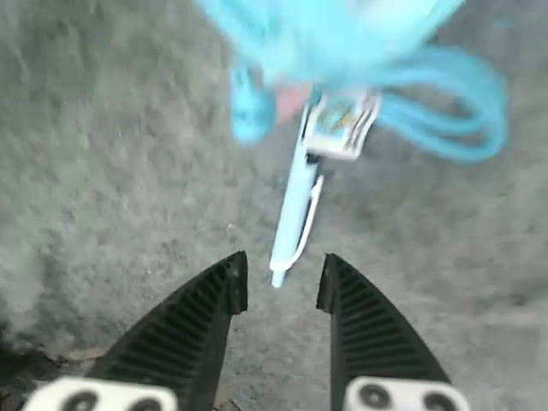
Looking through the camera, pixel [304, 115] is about 161 mm away.
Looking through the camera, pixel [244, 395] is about 218 mm away.
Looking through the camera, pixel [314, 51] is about 148 mm away.
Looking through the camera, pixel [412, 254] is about 187 mm away.
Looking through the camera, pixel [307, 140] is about 162 mm away.
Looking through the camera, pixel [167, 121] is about 163 mm away.
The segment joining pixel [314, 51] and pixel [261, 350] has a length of 152 mm.
